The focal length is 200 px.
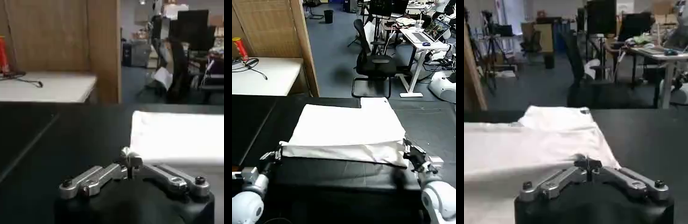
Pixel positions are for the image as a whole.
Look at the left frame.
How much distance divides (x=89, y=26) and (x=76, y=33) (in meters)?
0.095

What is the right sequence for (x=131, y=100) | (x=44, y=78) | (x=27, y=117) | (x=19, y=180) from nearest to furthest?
1. (x=19, y=180)
2. (x=27, y=117)
3. (x=44, y=78)
4. (x=131, y=100)

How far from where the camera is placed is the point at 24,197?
29.2 cm

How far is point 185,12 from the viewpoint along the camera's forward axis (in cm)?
224.0

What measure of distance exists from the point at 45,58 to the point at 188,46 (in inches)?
69.72

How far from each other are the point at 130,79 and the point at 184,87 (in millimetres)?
3125

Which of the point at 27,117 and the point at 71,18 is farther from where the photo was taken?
the point at 71,18

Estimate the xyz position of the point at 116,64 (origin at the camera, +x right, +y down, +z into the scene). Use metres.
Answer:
(0.025, -0.252, 1.076)

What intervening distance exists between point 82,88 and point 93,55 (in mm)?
503

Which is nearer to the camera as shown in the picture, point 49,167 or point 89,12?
point 49,167

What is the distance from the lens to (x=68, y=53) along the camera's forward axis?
137.6cm

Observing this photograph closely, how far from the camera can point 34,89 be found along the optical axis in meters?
0.892

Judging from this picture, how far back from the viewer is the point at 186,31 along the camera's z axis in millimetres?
2301

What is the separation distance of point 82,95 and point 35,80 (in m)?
0.423

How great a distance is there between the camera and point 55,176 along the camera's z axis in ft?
1.094

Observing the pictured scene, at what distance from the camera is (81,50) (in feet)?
4.488

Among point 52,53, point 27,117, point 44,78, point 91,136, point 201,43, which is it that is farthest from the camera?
point 201,43

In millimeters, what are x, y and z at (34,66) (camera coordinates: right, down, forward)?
(-540, -320, 1414)

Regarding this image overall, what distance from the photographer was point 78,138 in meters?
0.455

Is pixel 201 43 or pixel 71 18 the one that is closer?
pixel 71 18

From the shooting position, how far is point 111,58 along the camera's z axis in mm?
1102

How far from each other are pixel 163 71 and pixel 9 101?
126.15 inches

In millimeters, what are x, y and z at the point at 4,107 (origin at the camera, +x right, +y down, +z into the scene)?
(-342, -15, 647)
